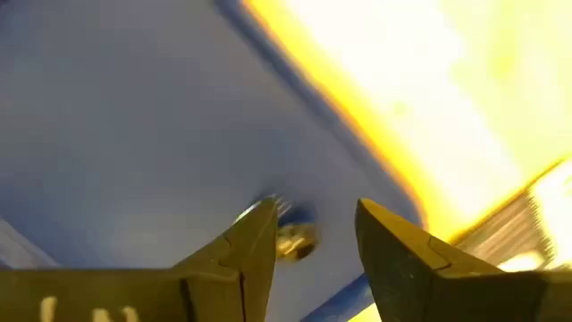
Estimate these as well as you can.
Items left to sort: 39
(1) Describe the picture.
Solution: A blurry view past two dark gripper fingers shows a blue-grey surface with a small shiny object on it, beside a bright yellow and white area.
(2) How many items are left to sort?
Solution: There are 39 items left to sort.
(3) Range to the spot at pixel (288, 234)?
Solution: 0.284 m
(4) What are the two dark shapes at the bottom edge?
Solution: They are the fingers of a gripper.
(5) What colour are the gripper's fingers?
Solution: Black or very dark brown
